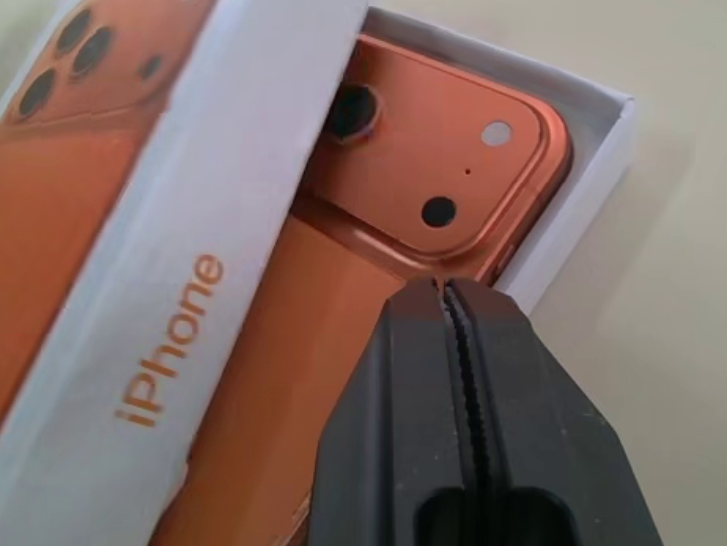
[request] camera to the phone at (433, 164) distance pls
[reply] 0.119 metres
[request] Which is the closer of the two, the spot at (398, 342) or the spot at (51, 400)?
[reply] The spot at (398, 342)
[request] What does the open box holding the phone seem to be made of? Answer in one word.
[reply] Cardboard
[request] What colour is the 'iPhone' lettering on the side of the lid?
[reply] Orange
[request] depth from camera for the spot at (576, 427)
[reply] 0.063 metres
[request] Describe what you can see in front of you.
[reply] A phone lies face down in an open box, with the box's lid resting over part of it. The lid has a picture of a phone on top and lettering along its side. Your dark gripper jaws reach in from the bottom of the view, and everything rests on a plain, pale surface.
